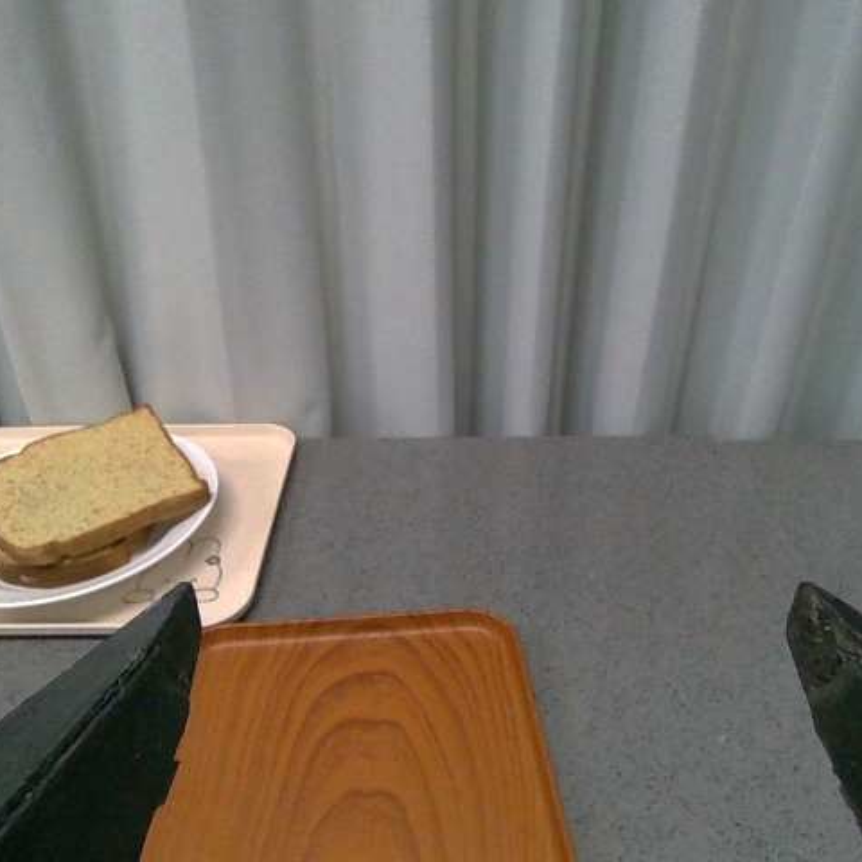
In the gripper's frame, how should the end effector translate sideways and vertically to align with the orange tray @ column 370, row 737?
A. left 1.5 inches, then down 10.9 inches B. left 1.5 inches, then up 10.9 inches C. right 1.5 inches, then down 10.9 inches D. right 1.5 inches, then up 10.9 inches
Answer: A. left 1.5 inches, then down 10.9 inches
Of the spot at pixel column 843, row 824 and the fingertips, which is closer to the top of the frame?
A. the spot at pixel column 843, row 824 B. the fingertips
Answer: B. the fingertips
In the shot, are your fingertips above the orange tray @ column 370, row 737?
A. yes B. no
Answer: A. yes
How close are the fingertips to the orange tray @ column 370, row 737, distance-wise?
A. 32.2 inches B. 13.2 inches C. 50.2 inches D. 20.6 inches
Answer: B. 13.2 inches
